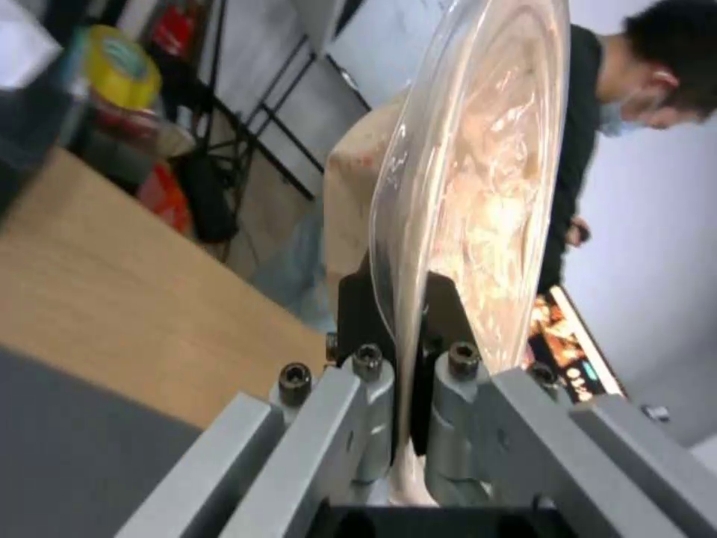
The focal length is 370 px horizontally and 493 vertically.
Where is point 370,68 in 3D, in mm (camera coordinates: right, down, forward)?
(80, -1037, 2451)

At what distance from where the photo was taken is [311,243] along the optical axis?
1039 millimetres

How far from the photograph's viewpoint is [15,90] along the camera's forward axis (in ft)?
1.196

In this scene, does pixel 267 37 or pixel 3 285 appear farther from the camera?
pixel 267 37

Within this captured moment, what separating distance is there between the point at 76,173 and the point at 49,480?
12.39 inches

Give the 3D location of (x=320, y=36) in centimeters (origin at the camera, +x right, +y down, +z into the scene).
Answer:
(-14.1, -65.6, 133.7)

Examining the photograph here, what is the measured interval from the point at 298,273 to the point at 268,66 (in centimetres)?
191.0

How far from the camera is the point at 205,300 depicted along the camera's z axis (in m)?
0.566

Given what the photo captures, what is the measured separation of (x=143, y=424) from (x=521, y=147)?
0.431m

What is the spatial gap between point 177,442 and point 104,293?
6.45 inches

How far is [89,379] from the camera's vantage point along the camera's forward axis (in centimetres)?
38.1

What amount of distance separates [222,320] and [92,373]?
0.671ft

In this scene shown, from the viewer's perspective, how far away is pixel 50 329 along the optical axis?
1.227 ft

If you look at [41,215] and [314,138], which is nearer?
[41,215]

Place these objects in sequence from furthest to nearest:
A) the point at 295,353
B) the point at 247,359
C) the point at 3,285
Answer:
1. the point at 295,353
2. the point at 247,359
3. the point at 3,285

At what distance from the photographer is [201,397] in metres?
0.479

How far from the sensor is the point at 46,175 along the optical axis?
452 mm

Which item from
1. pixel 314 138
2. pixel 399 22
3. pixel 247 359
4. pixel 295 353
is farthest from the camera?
pixel 314 138

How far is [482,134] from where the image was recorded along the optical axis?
0.544 feet

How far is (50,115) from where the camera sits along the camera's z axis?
1.278 feet

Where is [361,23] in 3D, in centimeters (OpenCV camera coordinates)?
(2.4, -121.8, 235.4)

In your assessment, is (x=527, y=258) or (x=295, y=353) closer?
(x=527, y=258)

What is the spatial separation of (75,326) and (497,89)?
0.453 meters
